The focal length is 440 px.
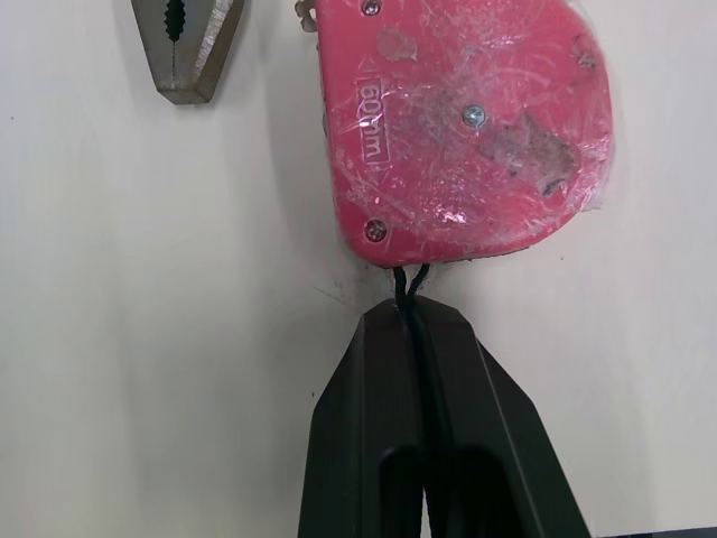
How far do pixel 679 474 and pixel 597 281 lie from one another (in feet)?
0.16

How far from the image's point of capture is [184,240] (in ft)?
0.36

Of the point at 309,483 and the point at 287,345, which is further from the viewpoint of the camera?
the point at 287,345

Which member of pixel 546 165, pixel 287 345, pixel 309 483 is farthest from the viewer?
pixel 287 345

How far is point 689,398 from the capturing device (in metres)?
0.10

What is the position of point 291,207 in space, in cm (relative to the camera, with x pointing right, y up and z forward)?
(-1.7, 1.5, 10.7)

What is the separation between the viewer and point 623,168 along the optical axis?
0.10 meters

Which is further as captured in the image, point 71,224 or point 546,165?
point 71,224

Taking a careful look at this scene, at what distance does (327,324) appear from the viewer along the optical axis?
10.6 centimetres

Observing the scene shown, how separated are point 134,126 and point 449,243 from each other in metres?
0.09

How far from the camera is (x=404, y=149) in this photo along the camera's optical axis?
0.275 feet

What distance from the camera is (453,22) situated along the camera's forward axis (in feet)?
0.28

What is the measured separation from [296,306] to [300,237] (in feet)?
0.06

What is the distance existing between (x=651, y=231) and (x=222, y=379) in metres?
0.11

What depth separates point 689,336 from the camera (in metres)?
0.10

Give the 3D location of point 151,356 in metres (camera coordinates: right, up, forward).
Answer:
(-0.053, -0.023, 0.110)

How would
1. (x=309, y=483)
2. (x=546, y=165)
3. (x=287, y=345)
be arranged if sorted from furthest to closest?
(x=287, y=345)
(x=546, y=165)
(x=309, y=483)

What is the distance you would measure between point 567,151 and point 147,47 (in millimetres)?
98

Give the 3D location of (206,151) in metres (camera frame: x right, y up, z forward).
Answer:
(-0.039, 0.029, 0.110)

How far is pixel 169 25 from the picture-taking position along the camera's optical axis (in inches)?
4.02

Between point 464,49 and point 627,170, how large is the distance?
0.160 feet

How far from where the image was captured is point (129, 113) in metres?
0.11

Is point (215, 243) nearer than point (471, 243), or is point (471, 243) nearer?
point (471, 243)
